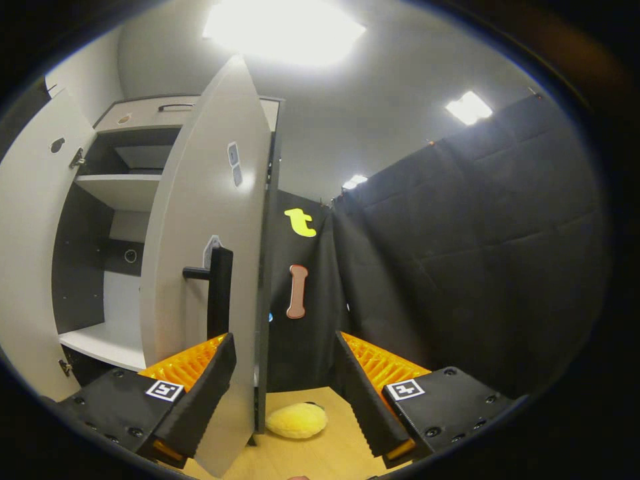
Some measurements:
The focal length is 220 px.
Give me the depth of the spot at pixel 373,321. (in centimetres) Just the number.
101.2
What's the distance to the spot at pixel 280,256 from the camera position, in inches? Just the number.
42.6
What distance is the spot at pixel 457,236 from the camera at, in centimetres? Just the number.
74.5
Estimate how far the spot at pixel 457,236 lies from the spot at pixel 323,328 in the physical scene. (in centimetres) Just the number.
87.9
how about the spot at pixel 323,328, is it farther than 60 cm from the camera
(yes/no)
yes
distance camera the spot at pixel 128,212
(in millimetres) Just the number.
487
